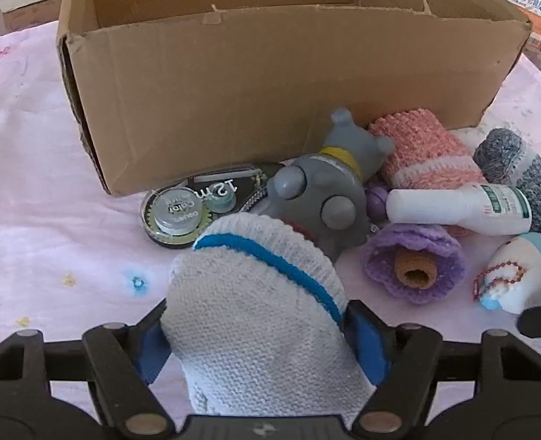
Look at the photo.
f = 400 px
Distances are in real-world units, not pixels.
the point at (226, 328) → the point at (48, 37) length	0.344 m.
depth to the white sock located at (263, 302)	0.122 m.
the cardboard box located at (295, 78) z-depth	0.185 m.
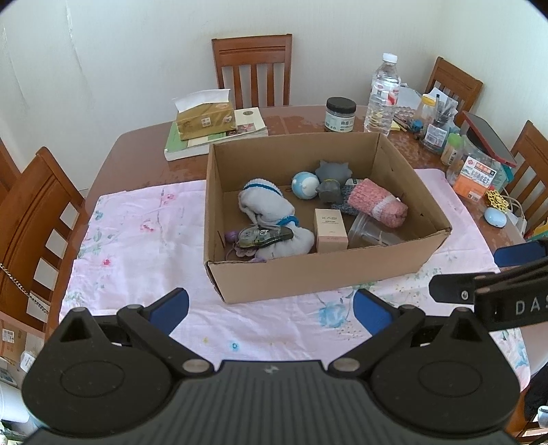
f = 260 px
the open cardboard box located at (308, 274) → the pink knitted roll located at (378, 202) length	0.148 m.
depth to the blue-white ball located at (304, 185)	0.395 m.
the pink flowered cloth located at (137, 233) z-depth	0.389 m.
